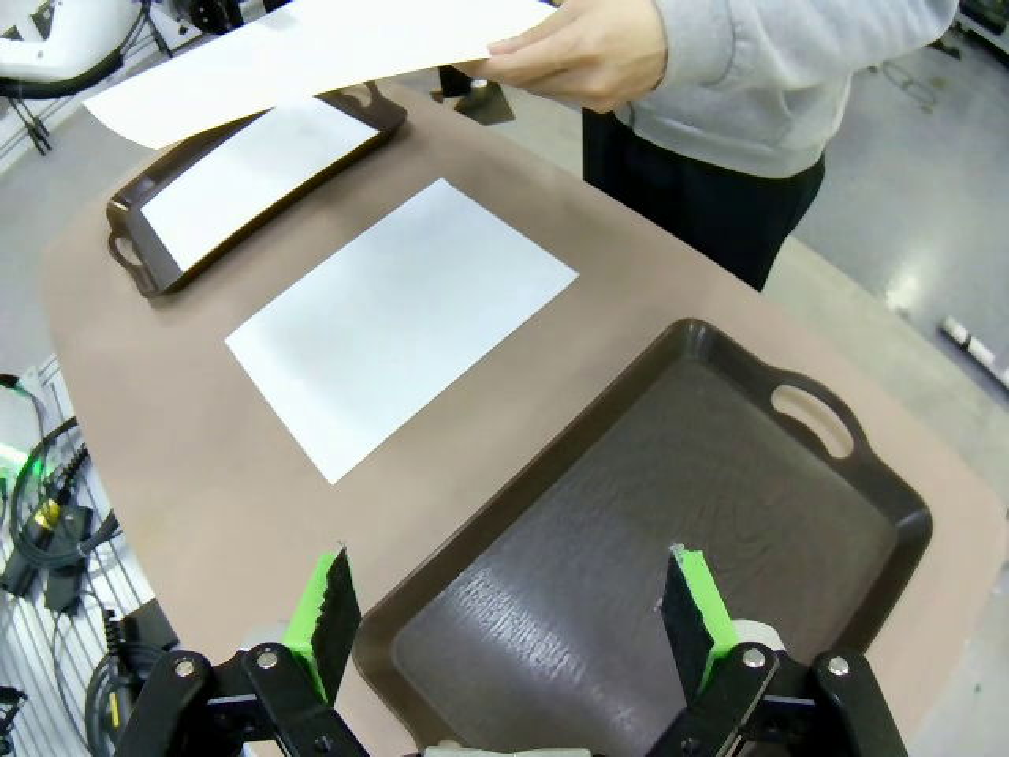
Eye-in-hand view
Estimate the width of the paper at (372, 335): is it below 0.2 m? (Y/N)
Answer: N
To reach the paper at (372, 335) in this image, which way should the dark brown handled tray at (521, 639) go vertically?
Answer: up
